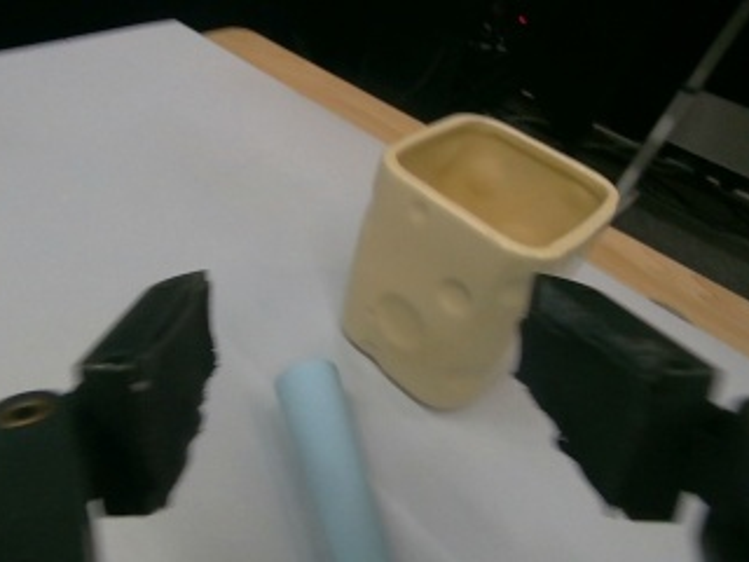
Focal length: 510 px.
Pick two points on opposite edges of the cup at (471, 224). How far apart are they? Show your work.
Actual span ≈ 13.0 cm
Edges: (377, 364), (530, 138)
Span in the image = √((530 − 377)² + (364 − 138)²) = 273 px
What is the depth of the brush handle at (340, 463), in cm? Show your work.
Actual span ≈ 2.6 cm
Edges: (303, 475), (363, 457)
Span in the image = √((363 − 303)² + (475 − 457)²) = 63 px
Distance from the camera = focal length × actual span / span in the image = 510 × 2.6 / 63 = 21.0 cm
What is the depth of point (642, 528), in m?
0.226
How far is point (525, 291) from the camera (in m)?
0.187
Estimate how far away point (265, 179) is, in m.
0.370
